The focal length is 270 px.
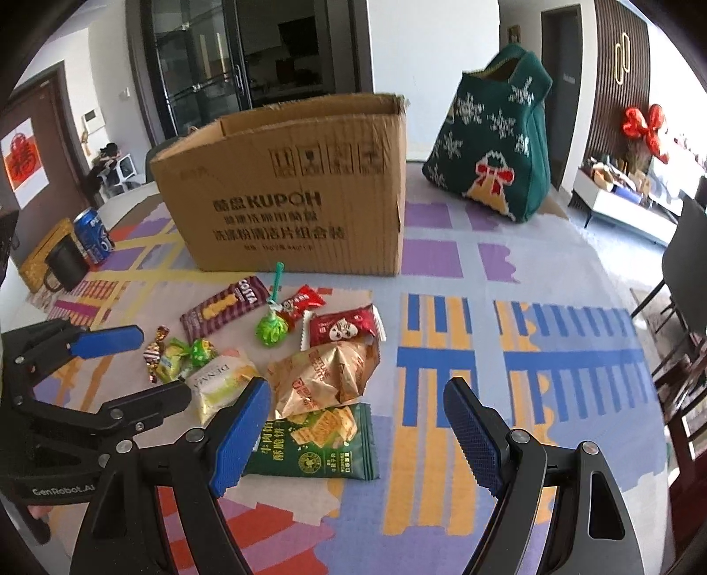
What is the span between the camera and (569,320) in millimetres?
204

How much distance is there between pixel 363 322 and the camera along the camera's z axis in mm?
203

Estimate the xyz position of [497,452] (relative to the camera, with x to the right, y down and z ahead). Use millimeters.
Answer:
(41, 44, 65)

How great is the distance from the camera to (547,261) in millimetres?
258

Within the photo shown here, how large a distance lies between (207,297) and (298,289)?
104mm

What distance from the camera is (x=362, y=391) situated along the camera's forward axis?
0.144m

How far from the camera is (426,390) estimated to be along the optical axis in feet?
0.594

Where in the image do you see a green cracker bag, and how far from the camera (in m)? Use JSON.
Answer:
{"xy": [318, 445], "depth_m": 0.151}

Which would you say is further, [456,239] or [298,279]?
[456,239]

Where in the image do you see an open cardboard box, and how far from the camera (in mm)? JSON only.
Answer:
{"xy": [292, 195], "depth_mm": 195}

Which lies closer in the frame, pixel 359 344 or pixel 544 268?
pixel 359 344

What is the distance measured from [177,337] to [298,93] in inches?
134.42

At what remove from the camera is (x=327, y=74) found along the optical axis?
112.5 centimetres

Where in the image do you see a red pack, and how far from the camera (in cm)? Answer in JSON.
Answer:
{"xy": [340, 327], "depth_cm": 20.0}

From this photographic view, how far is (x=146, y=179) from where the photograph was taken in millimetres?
727

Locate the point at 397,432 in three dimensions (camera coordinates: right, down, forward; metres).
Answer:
(0.026, 0.084, 0.163)

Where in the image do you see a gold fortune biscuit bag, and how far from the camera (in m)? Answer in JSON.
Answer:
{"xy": [327, 374], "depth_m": 0.154}

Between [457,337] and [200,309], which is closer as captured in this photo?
[457,337]

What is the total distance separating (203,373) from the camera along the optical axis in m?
0.168

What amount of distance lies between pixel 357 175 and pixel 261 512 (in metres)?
0.236

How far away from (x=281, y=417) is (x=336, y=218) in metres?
0.150

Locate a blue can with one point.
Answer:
(93, 230)

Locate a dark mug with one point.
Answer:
(66, 266)
